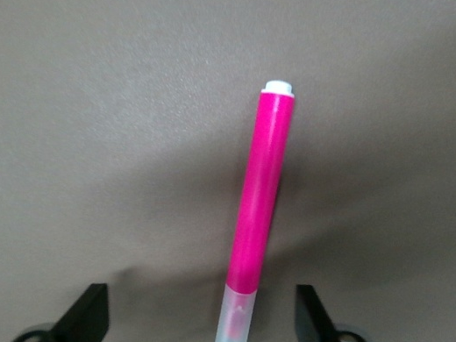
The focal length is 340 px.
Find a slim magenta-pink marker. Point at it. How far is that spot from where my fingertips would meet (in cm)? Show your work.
Where the fingertips would meet: pixel (202, 294), depth ≈ 16.4 cm
Slim magenta-pink marker: pixel (276, 100), depth ≈ 13.5 cm
Forward = object depth - fingertip depth = 13.5 - 16.4 = -2.9 cm
Right of the fingertips ≈ 3.1 cm
Down from the fingertips ≈ -8.8 cm
Distance = √(forward² + right² + down²) = √((-2.9)² + 3.1² + (-8.8)²) = 9.8 cm
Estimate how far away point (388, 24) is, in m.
0.143
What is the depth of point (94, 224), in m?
0.157
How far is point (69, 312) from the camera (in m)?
0.125
